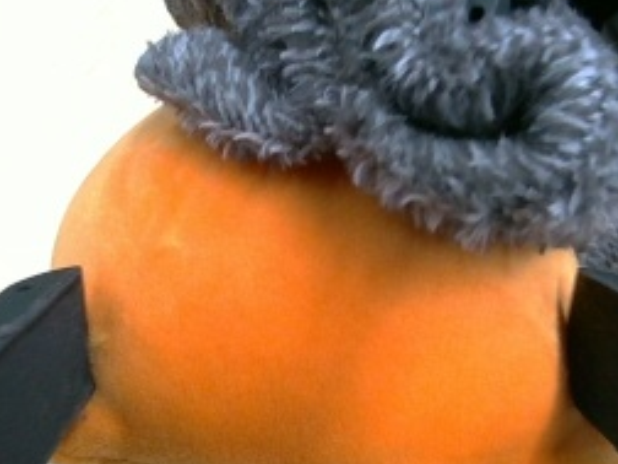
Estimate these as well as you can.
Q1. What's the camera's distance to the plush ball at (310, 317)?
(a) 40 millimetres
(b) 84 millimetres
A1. (b) 84 millimetres

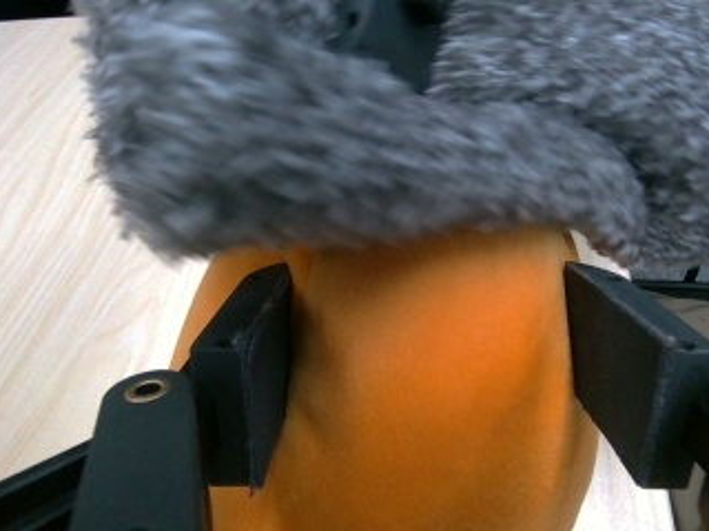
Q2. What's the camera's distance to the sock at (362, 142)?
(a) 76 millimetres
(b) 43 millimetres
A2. (a) 76 millimetres

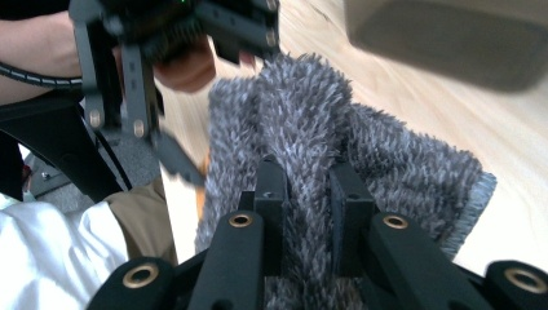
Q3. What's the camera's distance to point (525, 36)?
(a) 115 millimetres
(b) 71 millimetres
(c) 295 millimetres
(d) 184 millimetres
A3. (c) 295 millimetres

